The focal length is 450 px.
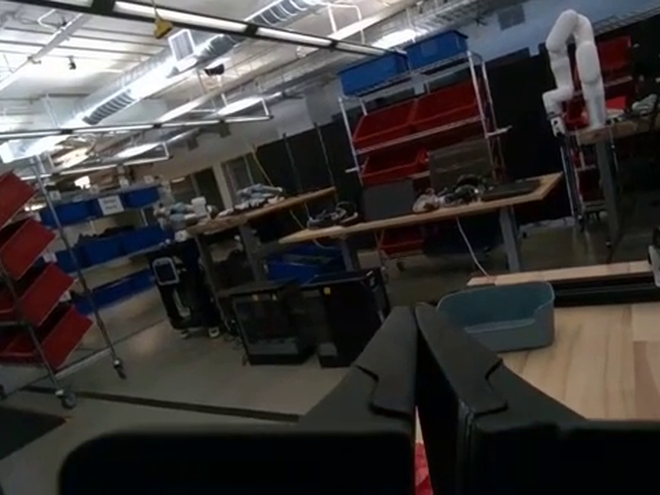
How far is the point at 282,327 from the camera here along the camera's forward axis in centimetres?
303.9

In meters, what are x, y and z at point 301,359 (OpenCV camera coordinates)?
(-0.185, 0.758, 3.030)

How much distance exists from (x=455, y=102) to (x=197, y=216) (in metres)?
2.442

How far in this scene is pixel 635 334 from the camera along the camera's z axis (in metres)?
0.505

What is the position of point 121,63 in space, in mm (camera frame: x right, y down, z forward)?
(-2181, -1931, 4858)

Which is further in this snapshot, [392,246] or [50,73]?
[50,73]

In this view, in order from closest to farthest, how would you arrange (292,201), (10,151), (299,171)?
(292,201)
(299,171)
(10,151)

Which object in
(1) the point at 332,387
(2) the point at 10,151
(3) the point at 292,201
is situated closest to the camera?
(1) the point at 332,387

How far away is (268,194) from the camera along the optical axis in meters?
4.222

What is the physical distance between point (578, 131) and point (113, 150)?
4.844m

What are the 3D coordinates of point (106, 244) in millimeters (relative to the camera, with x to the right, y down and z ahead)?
(-2072, -30, 4310)

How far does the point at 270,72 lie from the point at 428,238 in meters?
2.893

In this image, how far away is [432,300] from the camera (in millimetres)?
3112

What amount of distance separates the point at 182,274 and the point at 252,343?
126.3 centimetres

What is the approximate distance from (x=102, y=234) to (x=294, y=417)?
10.394ft

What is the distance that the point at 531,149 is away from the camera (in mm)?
3339

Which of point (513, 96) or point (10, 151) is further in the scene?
point (10, 151)

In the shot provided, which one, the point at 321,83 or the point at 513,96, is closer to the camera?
the point at 513,96

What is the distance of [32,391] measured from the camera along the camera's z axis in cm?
403.0

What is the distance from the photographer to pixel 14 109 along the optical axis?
4949mm

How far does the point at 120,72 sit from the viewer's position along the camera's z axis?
4983 millimetres

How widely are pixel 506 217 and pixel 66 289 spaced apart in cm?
335.1

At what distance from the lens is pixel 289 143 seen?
14.984ft
